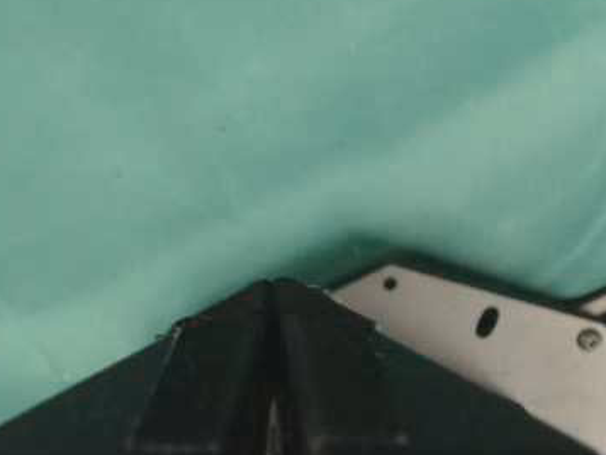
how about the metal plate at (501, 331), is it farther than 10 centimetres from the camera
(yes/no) yes
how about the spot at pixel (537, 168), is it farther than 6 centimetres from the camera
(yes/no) yes
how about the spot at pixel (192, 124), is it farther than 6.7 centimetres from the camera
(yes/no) yes
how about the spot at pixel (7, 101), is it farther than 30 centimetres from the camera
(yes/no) no
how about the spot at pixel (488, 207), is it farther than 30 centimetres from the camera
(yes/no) no
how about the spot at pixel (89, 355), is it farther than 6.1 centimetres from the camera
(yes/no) yes
